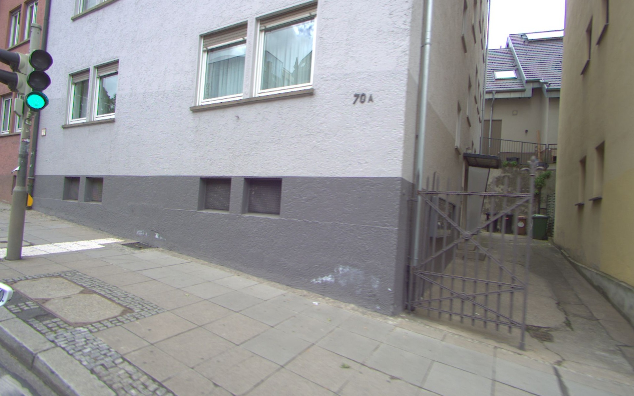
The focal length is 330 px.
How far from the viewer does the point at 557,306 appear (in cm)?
558

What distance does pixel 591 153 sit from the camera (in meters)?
7.86

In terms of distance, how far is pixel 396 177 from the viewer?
410cm

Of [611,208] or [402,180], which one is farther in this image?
[611,208]

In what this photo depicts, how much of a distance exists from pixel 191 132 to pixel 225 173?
1190mm

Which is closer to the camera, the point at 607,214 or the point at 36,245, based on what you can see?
the point at 36,245

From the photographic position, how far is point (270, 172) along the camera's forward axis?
5075 millimetres

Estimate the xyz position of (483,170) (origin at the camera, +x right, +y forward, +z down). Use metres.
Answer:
(5.59, 11.02, -1.18)

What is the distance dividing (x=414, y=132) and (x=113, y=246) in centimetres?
581

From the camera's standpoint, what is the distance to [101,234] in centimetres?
730

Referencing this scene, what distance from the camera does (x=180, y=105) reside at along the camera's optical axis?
6230 millimetres

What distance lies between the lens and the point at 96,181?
7.82 meters

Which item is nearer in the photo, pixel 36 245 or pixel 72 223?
pixel 36 245

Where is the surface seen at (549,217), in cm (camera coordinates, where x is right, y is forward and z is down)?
(1024, 1445, 44)

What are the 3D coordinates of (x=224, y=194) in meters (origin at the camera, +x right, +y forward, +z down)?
(-1.64, 5.70, -0.20)

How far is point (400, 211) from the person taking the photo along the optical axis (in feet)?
13.3

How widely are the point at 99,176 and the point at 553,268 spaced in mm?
11711

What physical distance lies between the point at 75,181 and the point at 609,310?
1168cm

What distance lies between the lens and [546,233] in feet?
47.8

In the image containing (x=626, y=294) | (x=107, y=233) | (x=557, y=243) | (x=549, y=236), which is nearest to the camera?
(x=626, y=294)

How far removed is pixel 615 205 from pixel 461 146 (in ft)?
12.7

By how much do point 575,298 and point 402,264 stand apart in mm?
4231

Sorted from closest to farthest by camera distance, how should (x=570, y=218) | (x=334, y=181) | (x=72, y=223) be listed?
(x=334, y=181) < (x=72, y=223) < (x=570, y=218)
